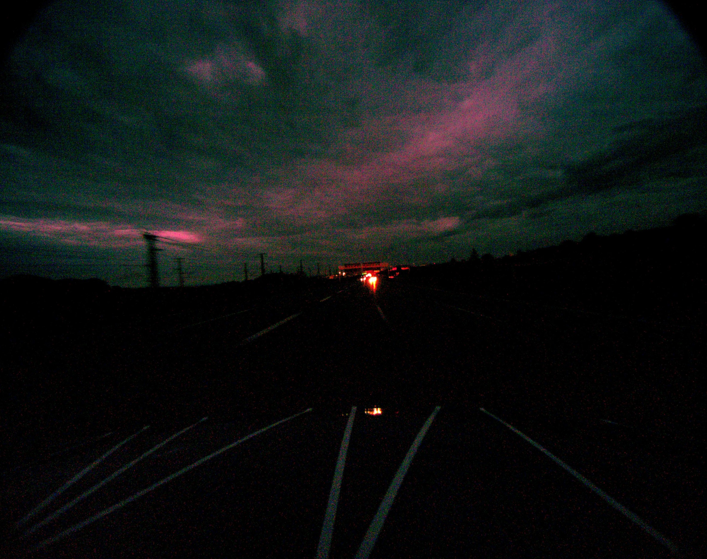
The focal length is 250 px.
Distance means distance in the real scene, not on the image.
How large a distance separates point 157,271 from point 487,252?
78.7 m

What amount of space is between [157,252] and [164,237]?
2.73 meters

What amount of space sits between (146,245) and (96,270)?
7.25 metres

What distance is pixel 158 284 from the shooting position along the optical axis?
4073 cm

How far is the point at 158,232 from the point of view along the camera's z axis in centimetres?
4089

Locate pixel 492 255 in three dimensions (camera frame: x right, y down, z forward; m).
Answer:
(40.15, -7.90, 72.37)

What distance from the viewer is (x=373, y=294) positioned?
25.4 metres

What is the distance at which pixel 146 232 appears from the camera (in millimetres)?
39812

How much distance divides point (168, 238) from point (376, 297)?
3993 centimetres

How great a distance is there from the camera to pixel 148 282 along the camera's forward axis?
39.7m

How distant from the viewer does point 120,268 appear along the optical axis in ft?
132

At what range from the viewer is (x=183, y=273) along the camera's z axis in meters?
77.6

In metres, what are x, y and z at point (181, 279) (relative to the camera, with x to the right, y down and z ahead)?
(-53.83, -0.83, 77.12)

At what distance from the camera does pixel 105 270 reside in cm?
3810

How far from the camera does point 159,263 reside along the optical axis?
41.2m

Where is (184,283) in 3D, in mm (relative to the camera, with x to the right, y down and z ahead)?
(-53487, 270, 77757)
